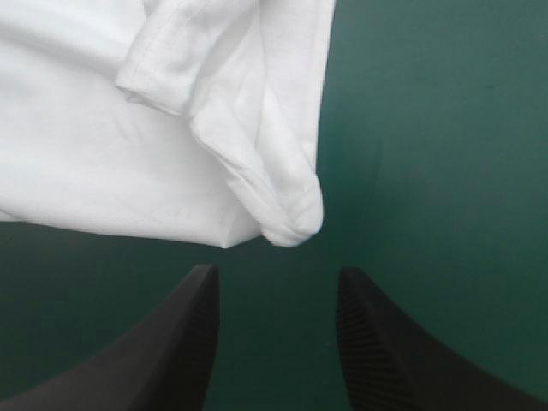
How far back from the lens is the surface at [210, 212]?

21.8 cm

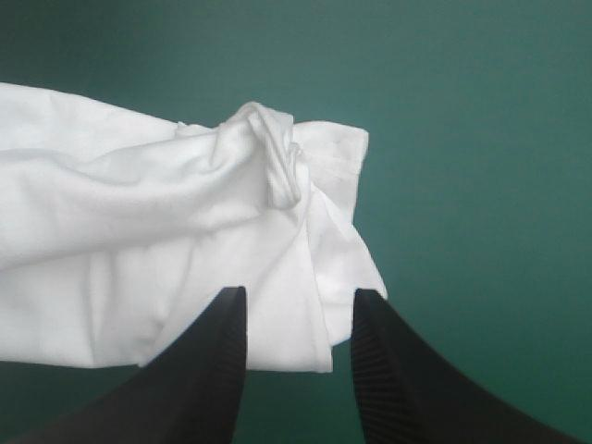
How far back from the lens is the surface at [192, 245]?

23.7 cm

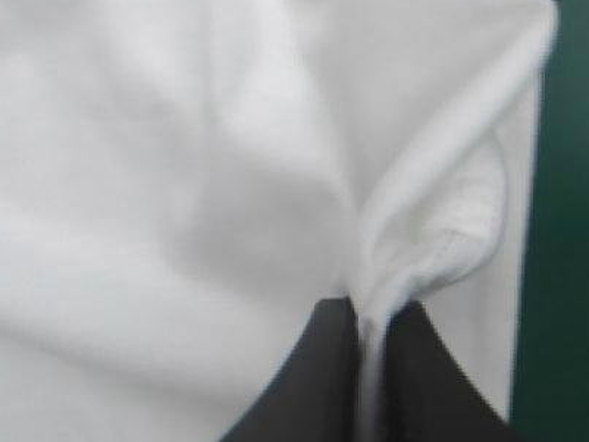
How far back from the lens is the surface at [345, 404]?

9.0 cm

